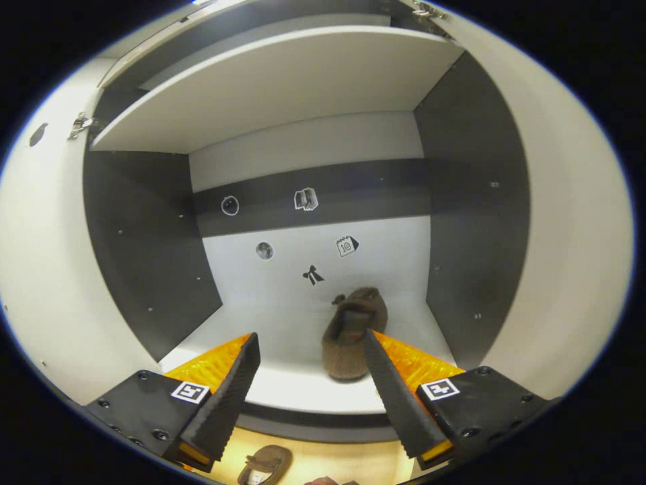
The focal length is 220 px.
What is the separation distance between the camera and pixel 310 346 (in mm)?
317

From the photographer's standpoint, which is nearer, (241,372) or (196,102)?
(241,372)

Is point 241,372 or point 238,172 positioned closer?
point 241,372

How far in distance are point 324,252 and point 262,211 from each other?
15.2cm

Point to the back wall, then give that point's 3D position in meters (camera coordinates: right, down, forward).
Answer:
(309, 269), at (-0.026, 0.062, 0.430)

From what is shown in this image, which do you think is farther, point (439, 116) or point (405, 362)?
point (439, 116)

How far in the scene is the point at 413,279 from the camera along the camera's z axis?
411 mm

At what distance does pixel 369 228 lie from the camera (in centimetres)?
39.5

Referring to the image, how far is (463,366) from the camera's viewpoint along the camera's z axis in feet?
0.602

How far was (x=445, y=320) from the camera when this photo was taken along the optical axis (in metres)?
0.283

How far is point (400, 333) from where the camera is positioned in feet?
1.060

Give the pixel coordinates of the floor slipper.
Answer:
(266,465)

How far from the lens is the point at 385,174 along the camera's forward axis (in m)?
0.364

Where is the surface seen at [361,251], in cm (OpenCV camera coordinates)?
(7.4, 2.0, 40.8)

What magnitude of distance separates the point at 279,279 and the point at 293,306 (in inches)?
3.11

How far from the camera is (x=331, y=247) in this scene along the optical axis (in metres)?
0.413

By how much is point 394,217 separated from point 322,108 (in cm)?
25.9

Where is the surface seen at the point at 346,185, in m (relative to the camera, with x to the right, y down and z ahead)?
(0.044, -0.117, 0.378)

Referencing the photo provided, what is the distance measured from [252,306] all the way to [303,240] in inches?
8.92
